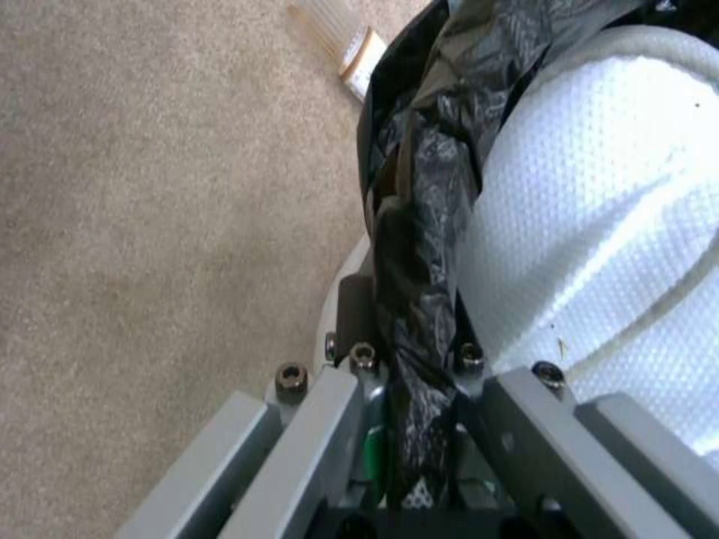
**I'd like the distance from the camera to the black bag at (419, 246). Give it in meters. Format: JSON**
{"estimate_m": 0.095}

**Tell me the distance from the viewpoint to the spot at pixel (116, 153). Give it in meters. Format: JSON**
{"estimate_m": 0.278}

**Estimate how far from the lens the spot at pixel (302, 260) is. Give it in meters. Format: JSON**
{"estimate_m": 0.351}

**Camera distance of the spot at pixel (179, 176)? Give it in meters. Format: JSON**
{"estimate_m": 0.299}

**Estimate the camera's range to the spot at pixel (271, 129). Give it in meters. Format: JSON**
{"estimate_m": 0.350}

